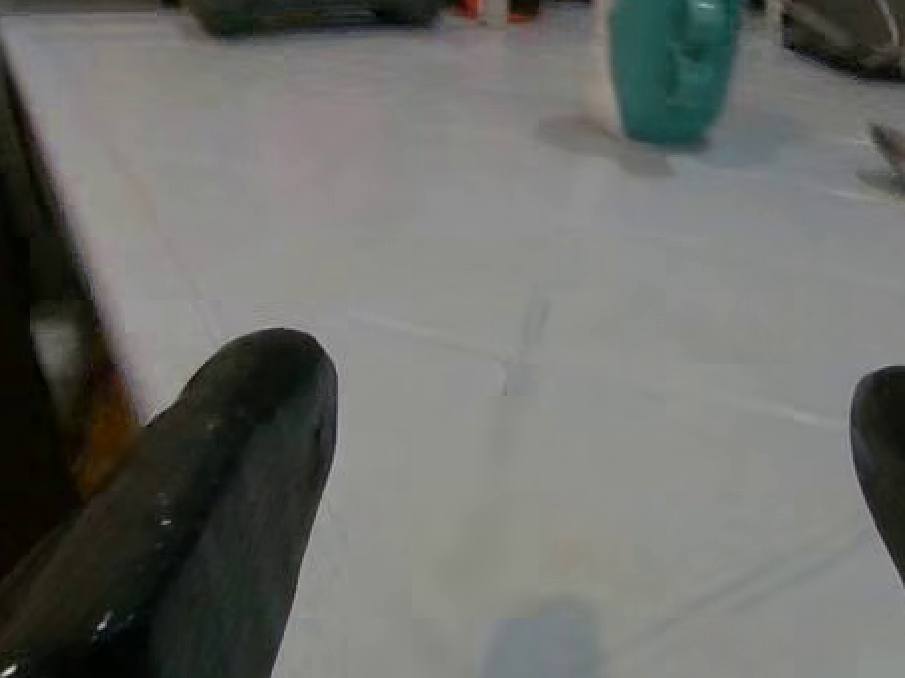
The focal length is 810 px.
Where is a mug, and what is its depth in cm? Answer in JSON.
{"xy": [669, 2], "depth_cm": 37.8}
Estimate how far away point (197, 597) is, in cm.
6.2
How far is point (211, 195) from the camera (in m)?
0.341
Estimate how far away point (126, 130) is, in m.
0.414
